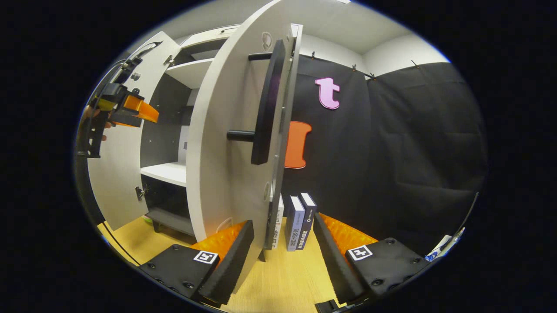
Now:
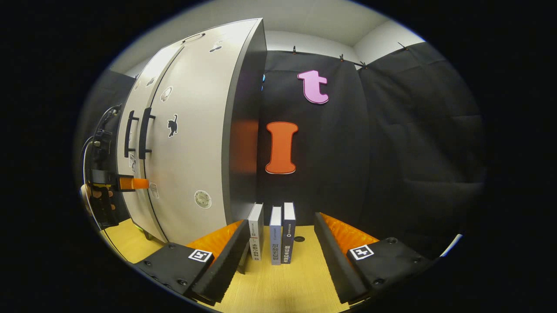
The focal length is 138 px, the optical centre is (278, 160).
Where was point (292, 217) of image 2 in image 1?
[312, 204]
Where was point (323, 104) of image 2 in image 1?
[334, 110]
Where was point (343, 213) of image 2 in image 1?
[342, 207]
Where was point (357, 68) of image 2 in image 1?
[366, 78]
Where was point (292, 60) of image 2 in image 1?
[310, 65]
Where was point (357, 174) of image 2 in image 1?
[356, 173]
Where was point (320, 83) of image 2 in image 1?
[333, 90]
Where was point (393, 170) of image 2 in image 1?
[388, 172]
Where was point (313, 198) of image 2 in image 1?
[317, 192]
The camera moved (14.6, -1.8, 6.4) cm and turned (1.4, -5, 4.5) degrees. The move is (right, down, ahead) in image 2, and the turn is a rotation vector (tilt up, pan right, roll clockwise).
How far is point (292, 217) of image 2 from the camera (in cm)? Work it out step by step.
In image 1: (312, 204)
Lens distortion: too large to triangulate
Estimated depth ≈ 41.4 cm
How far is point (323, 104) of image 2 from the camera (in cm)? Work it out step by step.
In image 1: (334, 110)
Lens distortion: too large to triangulate
Estimated depth ≈ 72.5 cm
